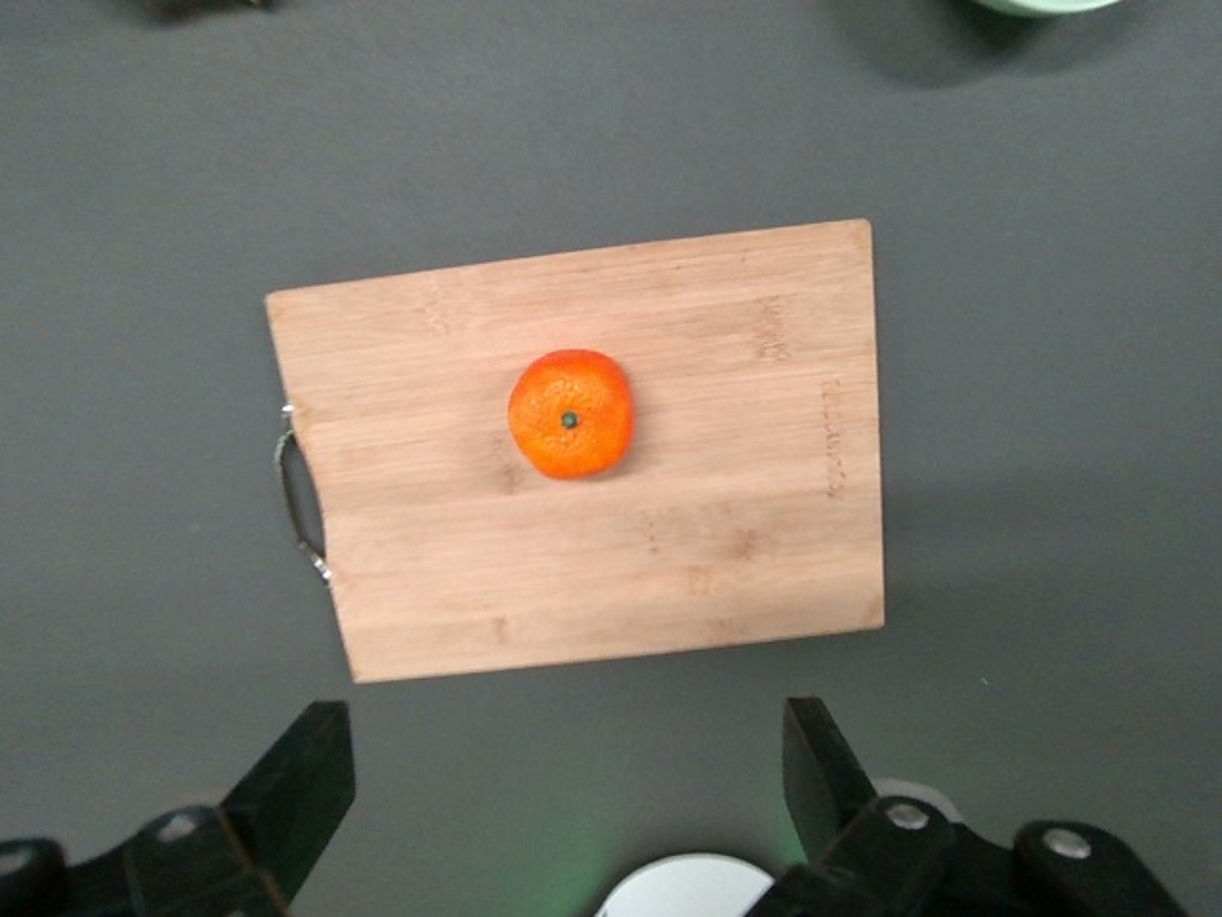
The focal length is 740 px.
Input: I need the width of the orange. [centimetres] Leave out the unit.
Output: 6.2
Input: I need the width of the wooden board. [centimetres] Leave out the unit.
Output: 32.6
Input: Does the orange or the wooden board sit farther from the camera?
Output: wooden board
